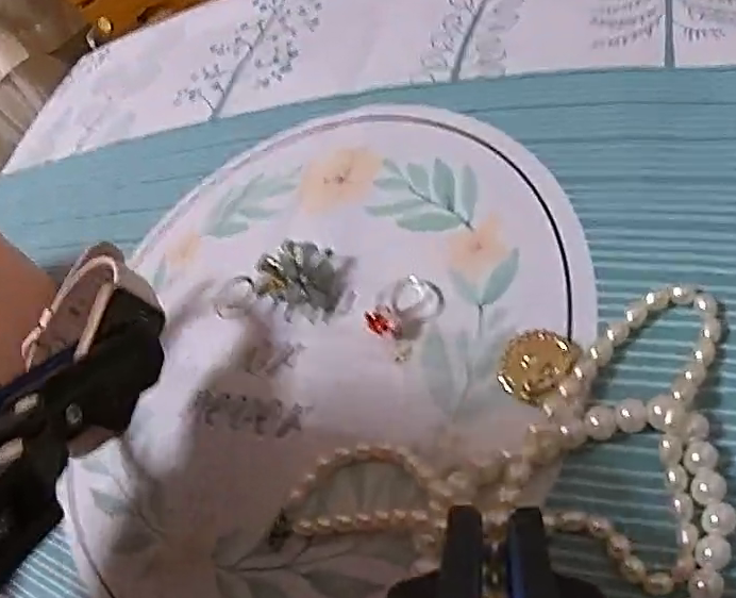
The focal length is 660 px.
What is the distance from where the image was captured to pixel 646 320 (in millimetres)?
152

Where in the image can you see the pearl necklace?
(659, 433)

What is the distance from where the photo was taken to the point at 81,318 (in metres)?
0.225

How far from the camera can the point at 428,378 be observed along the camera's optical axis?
173 mm

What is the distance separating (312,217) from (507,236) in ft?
0.246

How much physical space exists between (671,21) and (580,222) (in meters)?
0.100

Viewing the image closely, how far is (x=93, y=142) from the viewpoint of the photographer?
36.9 cm

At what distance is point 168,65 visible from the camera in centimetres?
37.5

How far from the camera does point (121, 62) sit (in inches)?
16.70

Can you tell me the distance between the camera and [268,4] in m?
0.355

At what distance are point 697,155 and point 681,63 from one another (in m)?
0.046

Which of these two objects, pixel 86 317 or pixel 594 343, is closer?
pixel 594 343

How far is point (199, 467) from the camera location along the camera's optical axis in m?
0.195

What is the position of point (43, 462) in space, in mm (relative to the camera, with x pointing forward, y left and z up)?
(124, 71, -32)

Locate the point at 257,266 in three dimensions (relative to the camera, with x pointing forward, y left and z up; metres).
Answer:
(0.226, 0.039, 0.011)

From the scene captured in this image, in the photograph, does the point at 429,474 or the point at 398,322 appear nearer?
the point at 429,474

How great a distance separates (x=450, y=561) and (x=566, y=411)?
0.062 metres

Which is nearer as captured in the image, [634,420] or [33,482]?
[33,482]
